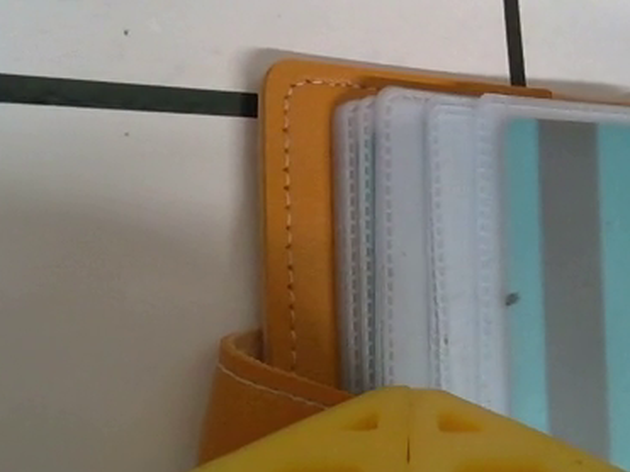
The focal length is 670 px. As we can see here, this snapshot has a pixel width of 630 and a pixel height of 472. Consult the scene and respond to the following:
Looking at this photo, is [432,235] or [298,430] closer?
[298,430]

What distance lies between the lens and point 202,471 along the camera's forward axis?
0.074 metres

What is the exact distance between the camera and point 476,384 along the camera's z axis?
10.5cm

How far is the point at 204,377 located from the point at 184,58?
47mm

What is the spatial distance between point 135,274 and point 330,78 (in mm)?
42

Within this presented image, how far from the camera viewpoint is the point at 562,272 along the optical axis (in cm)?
11.0

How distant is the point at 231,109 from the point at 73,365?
4.2 cm

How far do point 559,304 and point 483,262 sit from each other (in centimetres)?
1.6

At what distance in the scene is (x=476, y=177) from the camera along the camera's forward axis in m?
0.107

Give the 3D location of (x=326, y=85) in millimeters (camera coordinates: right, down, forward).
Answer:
(2, -24, 107)

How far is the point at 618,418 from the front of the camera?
4.43 inches

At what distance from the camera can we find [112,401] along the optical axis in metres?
0.096

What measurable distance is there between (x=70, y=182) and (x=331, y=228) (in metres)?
0.038

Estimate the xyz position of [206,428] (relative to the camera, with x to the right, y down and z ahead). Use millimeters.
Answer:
(-15, 27, 99)

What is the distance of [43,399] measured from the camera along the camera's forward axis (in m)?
0.093

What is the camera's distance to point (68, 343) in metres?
0.095

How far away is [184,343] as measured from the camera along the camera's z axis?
100mm

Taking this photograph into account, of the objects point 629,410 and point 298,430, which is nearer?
point 298,430

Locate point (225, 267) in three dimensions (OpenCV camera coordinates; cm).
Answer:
(-1.3, 0.4, 10.3)
